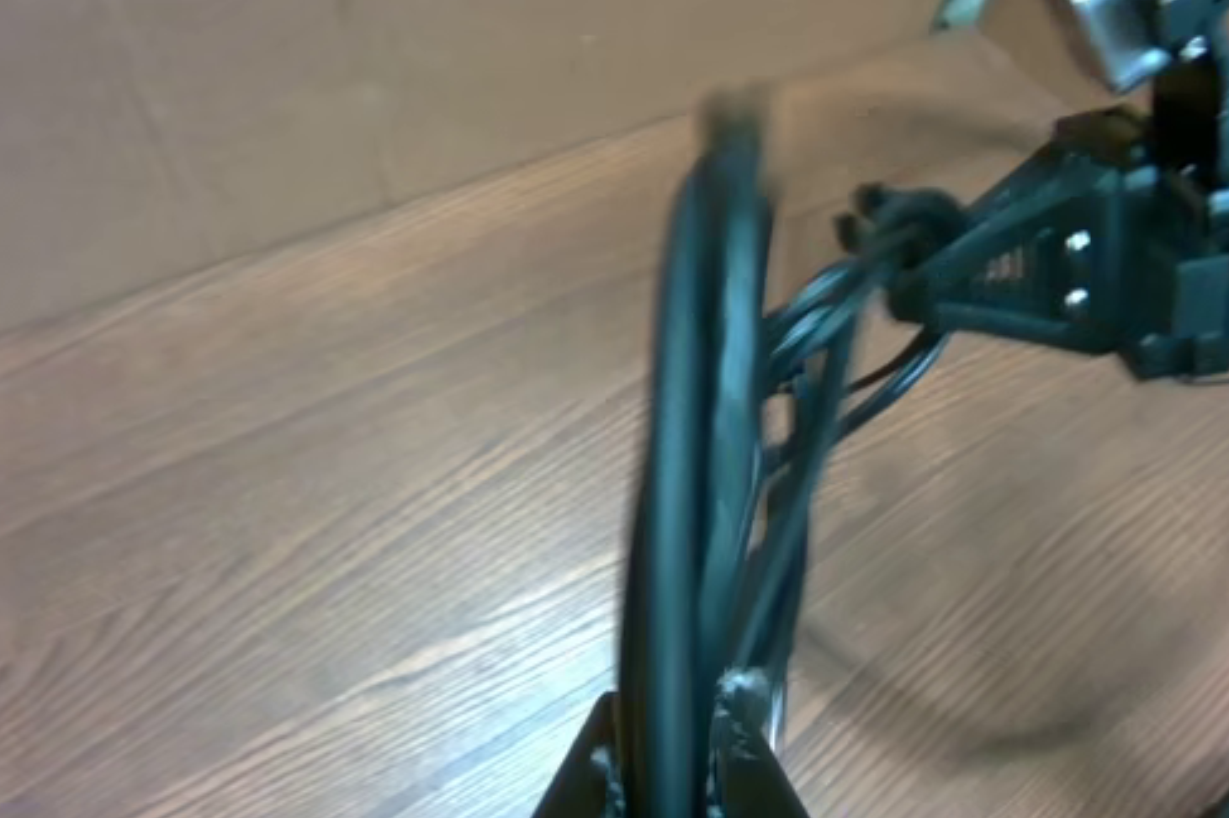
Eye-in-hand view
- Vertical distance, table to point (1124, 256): 0.367 meters
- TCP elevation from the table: 0.444 meters
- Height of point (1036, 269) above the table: 0.351 meters
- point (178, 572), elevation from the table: 0.000 meters
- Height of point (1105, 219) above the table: 0.376 meters
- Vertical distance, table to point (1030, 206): 0.369 meters
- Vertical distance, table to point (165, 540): 0.000 meters
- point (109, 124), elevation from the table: 0.137 meters
